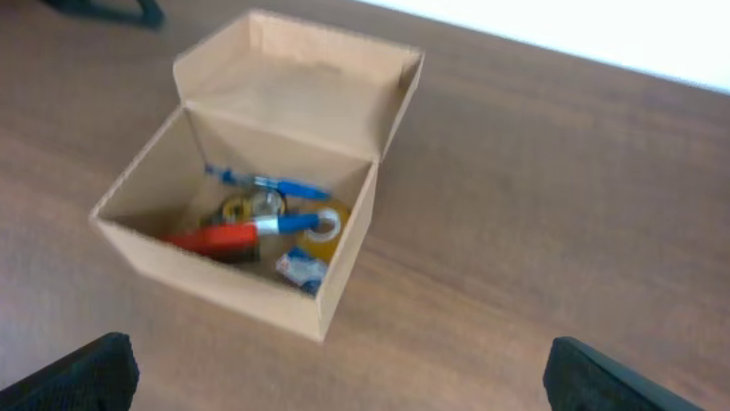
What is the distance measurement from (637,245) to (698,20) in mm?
316

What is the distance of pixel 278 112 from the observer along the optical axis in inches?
15.64

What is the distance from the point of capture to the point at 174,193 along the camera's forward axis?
413 mm

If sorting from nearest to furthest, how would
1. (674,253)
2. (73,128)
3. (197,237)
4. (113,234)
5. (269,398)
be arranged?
(113,234), (269,398), (197,237), (674,253), (73,128)

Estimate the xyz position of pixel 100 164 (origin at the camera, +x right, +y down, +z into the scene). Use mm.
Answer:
(-298, -46, 467)

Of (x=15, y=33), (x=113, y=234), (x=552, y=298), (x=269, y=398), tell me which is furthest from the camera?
(x=15, y=33)

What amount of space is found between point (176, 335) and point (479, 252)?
0.29 metres

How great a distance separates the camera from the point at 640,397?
70 mm

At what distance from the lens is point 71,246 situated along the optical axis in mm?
412

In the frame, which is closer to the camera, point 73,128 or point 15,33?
point 73,128

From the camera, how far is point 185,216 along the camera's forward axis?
43.8cm

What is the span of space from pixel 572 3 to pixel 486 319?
446 mm

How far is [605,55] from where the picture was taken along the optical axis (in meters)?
0.61

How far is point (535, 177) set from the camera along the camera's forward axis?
491mm

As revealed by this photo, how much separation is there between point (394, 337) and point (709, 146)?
451 millimetres

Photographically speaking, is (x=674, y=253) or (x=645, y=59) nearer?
(x=674, y=253)

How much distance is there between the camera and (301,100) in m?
0.42

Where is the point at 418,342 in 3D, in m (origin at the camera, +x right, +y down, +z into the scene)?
(0.046, 0.120, 0.384)

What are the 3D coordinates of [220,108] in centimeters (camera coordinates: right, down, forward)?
(-13.4, -9.0, 39.0)

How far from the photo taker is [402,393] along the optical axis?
36.1 centimetres

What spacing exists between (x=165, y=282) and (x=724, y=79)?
72.8cm

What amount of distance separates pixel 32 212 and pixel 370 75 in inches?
15.08

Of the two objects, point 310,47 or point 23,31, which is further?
point 23,31
